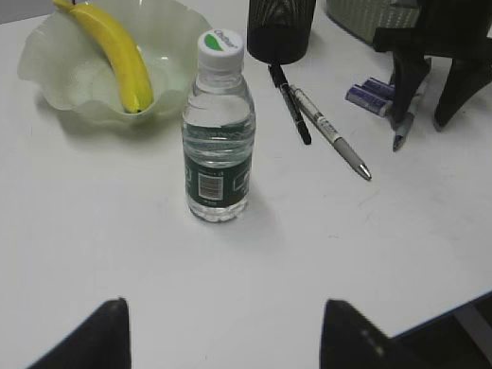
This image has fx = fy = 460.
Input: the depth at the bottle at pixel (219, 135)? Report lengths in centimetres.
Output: I'd estimate 34 centimetres.
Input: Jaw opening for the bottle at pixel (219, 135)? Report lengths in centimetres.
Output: roughly 6 centimetres
